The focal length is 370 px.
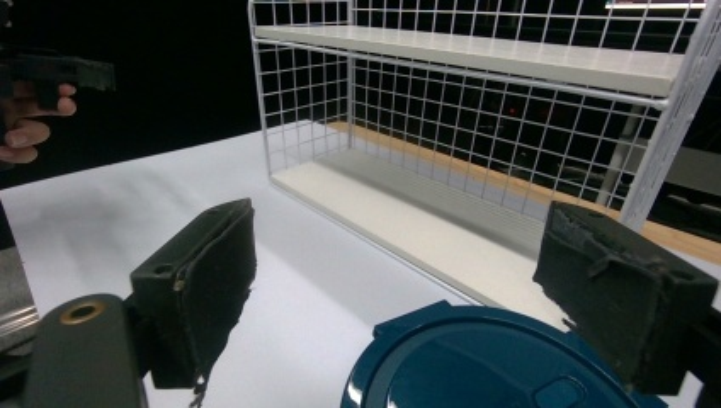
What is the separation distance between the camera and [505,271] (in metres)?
0.340

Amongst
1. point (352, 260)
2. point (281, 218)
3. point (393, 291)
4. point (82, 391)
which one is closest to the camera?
point (82, 391)

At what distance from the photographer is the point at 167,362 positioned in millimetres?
66

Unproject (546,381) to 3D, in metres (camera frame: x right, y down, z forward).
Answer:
(0.093, 0.089, 0.182)

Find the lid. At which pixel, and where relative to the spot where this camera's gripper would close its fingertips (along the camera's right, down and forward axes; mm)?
(475, 361), offset (51, 76, 80)

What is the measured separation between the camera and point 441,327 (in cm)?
21.4

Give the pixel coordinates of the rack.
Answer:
(475, 128)

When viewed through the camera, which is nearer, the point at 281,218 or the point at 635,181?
the point at 635,181

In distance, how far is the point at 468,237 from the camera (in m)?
0.389

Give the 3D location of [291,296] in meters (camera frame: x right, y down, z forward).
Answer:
(-0.060, 0.081, 0.323)

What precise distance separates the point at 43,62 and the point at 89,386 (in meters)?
0.412

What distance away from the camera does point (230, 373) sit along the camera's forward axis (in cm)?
25.6

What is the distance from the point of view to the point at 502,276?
1.095ft

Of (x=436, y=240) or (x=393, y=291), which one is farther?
(x=436, y=240)

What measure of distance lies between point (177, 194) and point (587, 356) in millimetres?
468

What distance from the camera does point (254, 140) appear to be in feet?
2.199

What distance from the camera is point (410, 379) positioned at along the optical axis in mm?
184

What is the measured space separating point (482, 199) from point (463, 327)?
273mm
